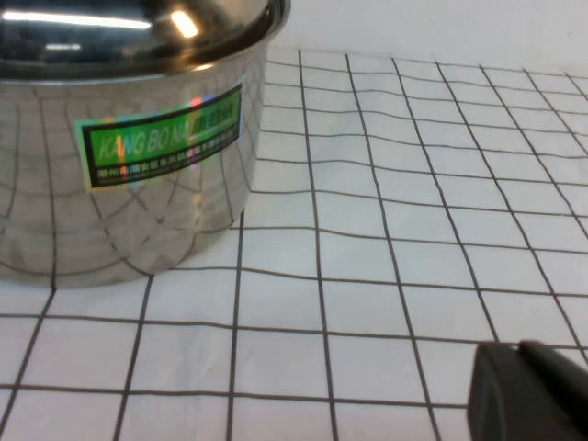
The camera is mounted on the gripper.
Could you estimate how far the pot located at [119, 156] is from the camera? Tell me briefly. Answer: Somewhere near 23.9 centimetres.
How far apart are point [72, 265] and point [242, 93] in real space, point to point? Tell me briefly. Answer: 12.0 centimetres or so.
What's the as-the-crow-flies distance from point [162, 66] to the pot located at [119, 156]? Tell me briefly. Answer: Approximately 4.5 centimetres.
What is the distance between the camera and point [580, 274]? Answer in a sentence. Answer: The camera is 36.2 centimetres from point [580, 274].
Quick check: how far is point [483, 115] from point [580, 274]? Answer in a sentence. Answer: They're about 19.6 centimetres apart.
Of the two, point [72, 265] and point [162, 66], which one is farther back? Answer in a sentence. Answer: Point [72, 265] is further away.
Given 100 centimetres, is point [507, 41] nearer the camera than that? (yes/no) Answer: yes
